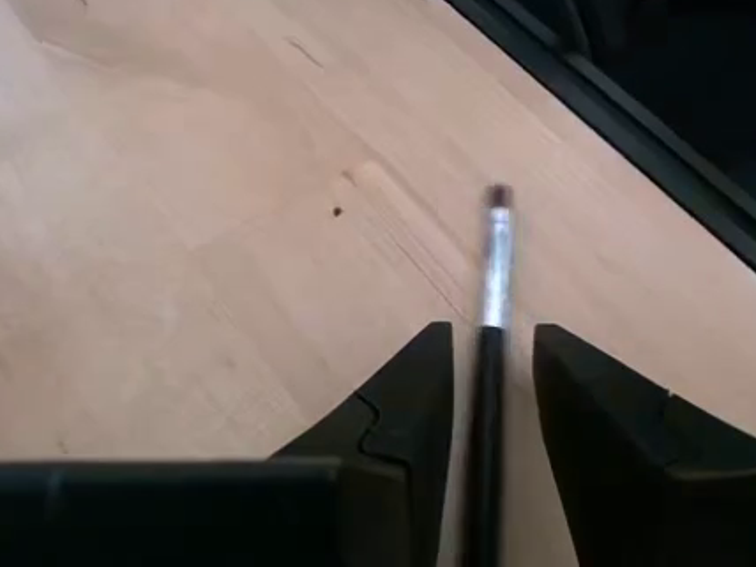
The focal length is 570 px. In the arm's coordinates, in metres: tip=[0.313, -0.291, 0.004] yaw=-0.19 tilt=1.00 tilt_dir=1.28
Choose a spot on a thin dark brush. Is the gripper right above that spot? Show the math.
Thin dark brush: pixel (491, 301)
Where the gripper would land: (491, 362)
Offset right in the picture ≈ 0.000 m
Offset up in the picture ≈ 0.013 m
Picture right, in the arm's axes = (cos(yaw), sin(yaw)) = (cos(-0.19), sin(-0.19)) = (0.982, -0.189)
Picture up, in the arm's axes = (-sin(yaw), cos(yaw)) = (0.189, 0.982)
Move = offset right · picture right + offset up · picture up = 0.000 · (0.982, -0.189) + 0.013 · (0.189, 0.982) = (0.002, 0.013) m
Goal = tip + move = (0.313, -0.291) + (0.002, 0.013) = (0.315, -0.278) m
Length of the move = √(0.002² + 0.013²) = 0.013 m
Lined up (within 0.02 m)? 0.013 < 0.02, so yes
